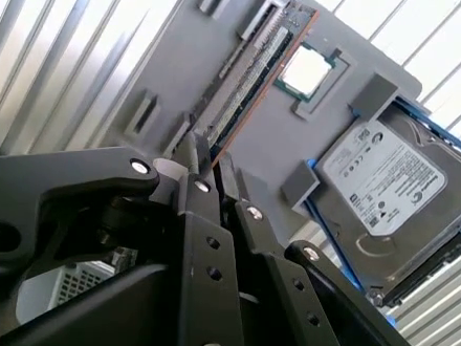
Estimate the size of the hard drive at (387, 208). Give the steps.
Actual span ≈ 10.0 cm
Opposite edges: (345, 257), (447, 142)
Apparent span = √((447 − 345)² + (257 − 142)²) = 154 px
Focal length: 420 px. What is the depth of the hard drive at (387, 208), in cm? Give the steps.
Depth = focal length × actual span ÷ apparent span = 420 × 10.0 ÷ 154 = 27.3 cm
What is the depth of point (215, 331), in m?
0.07
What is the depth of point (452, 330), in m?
0.51
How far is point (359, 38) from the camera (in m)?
0.32
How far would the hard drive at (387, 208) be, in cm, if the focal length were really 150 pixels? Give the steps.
Depth = focal length × actual span ÷ apparent span = 150 × 10.0 ÷ 154 = 9.7 cm
